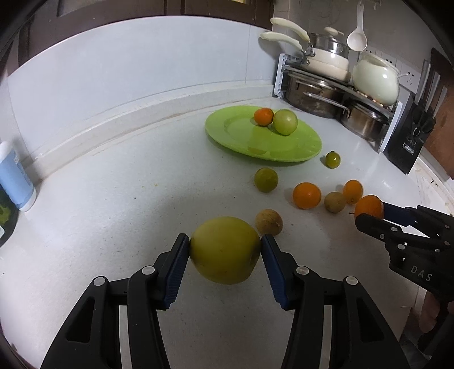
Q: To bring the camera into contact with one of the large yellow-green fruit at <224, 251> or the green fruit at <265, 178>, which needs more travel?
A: the green fruit
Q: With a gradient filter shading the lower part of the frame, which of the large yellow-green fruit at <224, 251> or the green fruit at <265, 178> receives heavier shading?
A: the large yellow-green fruit
